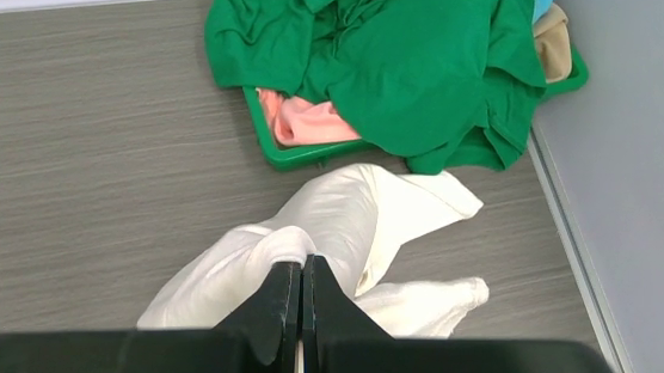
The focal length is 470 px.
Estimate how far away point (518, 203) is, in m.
0.519
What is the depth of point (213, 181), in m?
0.492
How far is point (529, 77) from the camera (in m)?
0.457
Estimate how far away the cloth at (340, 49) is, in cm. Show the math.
Physical size: about 33.0 cm
Opposite edges: (207, 49), (534, 49)
Size in pixels = 534 - 207 = 327 px
Depth = focal length * physical size / size in pixels = 470 * 33.0 / 327 = 47.4 cm
